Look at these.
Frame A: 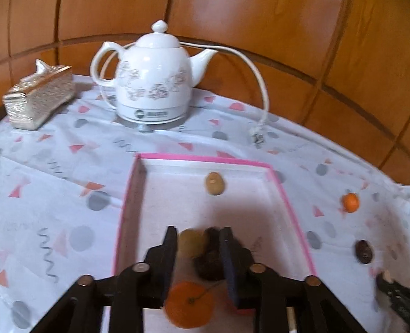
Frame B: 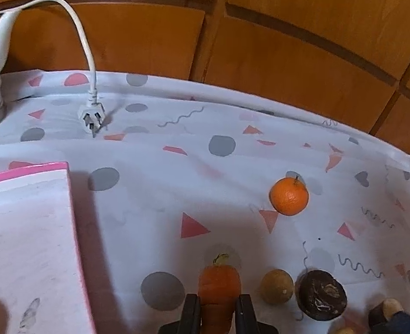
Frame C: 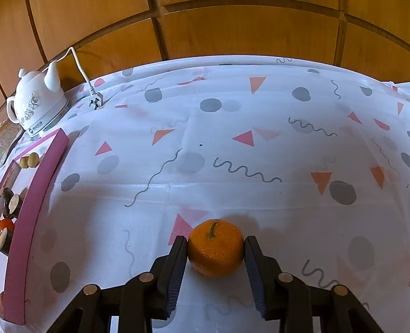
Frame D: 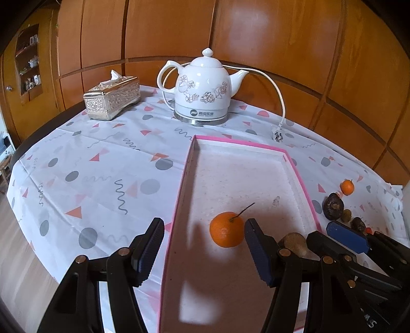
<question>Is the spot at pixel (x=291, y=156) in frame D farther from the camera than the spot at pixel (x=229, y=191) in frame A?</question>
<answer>Yes.</answer>
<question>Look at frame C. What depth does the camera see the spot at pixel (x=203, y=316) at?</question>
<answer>98 millimeters.</answer>
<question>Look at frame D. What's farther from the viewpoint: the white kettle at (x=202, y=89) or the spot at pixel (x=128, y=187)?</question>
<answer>The white kettle at (x=202, y=89).</answer>
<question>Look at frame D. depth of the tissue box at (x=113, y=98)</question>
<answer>354 millimeters.</answer>
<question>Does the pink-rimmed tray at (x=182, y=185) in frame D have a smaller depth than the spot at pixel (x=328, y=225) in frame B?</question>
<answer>Yes.</answer>
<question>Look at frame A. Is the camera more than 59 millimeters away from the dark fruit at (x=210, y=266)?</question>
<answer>Yes.</answer>
